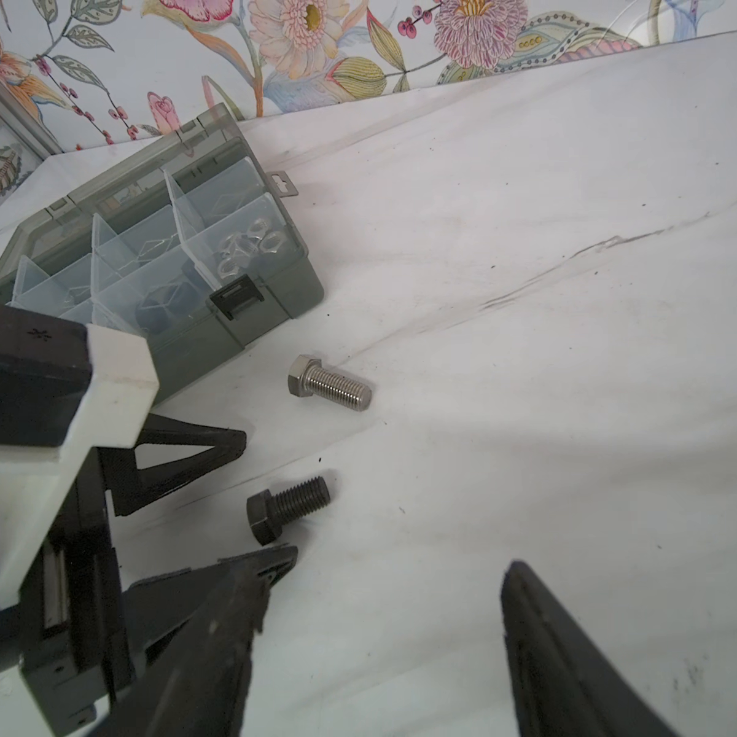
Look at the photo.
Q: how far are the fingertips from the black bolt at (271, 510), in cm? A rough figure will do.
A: 13 cm
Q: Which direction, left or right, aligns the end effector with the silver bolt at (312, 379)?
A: left
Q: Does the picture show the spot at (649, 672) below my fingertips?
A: yes
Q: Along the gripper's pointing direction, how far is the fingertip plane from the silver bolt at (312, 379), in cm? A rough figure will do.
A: 15 cm
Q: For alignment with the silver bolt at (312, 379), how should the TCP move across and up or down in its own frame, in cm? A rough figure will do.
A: left: 4 cm; down: 4 cm
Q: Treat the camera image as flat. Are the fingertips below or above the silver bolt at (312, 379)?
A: below
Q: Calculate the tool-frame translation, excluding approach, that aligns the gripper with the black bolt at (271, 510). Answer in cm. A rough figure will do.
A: left: 5 cm; down: 8 cm
